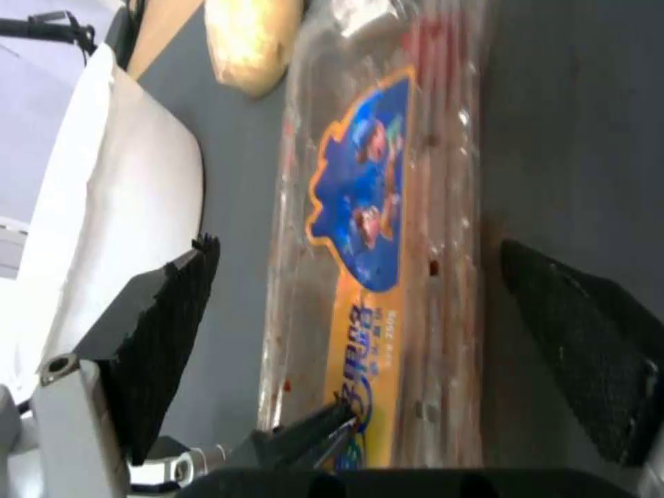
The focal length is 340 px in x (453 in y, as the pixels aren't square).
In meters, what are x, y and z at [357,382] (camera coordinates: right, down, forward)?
(0.009, 0.038, 0.128)

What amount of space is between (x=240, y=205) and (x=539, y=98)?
8.67 inches

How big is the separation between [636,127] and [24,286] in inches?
18.71

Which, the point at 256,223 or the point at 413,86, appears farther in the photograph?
the point at 256,223

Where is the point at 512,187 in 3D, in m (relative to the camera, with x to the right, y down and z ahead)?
(0.073, -0.019, 0.136)

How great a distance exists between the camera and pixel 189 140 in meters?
0.320

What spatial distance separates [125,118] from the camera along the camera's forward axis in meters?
0.250

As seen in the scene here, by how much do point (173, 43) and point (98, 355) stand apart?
1.608ft

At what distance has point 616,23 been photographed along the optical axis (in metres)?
0.124

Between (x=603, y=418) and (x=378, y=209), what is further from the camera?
(x=378, y=209)

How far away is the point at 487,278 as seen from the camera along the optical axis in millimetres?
135

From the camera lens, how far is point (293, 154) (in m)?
0.177

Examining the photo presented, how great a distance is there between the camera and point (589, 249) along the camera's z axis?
0.379ft

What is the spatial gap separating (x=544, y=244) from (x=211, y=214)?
0.265m

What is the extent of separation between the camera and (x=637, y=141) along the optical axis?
11.3 cm

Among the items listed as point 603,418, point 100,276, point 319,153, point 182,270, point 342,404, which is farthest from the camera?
point 100,276

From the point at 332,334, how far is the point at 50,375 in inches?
3.64

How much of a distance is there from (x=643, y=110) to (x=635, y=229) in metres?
0.032

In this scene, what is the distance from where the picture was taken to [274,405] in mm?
152

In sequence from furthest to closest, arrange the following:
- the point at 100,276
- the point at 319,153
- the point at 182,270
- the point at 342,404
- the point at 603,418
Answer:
the point at 100,276, the point at 319,153, the point at 342,404, the point at 182,270, the point at 603,418

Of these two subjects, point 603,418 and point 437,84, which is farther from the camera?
point 437,84

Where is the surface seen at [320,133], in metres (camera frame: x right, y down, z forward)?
(-0.006, -0.044, 0.169)

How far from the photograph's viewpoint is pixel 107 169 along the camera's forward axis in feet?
0.753
